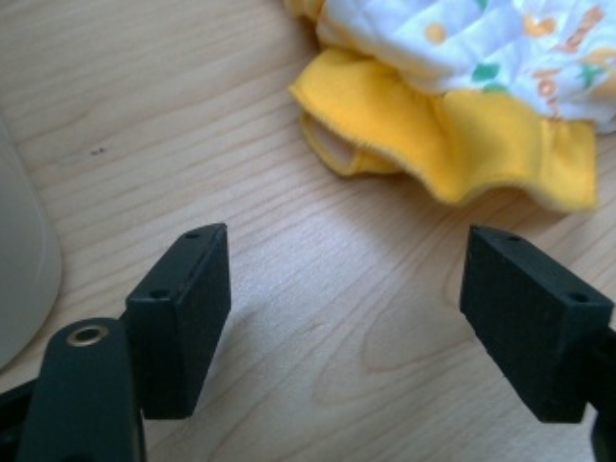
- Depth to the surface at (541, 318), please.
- 0.070 m
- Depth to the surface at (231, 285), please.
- 0.119 m
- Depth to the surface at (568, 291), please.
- 0.067 m
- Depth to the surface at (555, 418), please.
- 0.069 m
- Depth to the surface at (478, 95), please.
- 0.113 m
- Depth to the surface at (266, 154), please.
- 0.144 m
